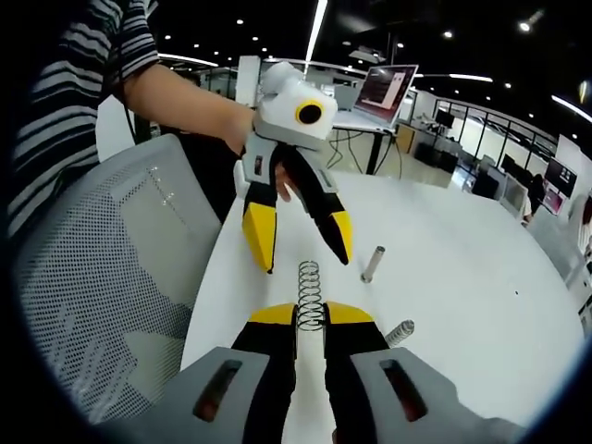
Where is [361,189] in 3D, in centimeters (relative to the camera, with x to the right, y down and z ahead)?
(14.9, -8.0, 49.0)

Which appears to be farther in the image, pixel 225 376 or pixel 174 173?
pixel 174 173

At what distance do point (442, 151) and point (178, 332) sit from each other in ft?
17.311

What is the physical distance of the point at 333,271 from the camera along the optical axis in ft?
0.850

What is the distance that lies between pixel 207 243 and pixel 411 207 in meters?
0.456

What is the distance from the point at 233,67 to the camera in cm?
388.1

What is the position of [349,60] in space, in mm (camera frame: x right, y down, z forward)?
(1238, -4361, 3945)

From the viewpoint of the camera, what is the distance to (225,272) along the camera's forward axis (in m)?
0.235

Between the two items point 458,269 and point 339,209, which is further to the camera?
point 458,269

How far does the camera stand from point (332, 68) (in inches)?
162.72

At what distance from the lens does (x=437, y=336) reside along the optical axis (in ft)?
0.566

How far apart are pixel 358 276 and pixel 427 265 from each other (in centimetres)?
13.9

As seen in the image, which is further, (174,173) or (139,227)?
(174,173)

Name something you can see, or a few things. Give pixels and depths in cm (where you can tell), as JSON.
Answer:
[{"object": "laptop", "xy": [381, 85], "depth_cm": 56.7}, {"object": "mesh chair", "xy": [103, 268]}]

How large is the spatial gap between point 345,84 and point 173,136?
5.559 m

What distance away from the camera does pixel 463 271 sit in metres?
0.269

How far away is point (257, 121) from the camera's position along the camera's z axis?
0.175 metres

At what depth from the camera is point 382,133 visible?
0.524 m
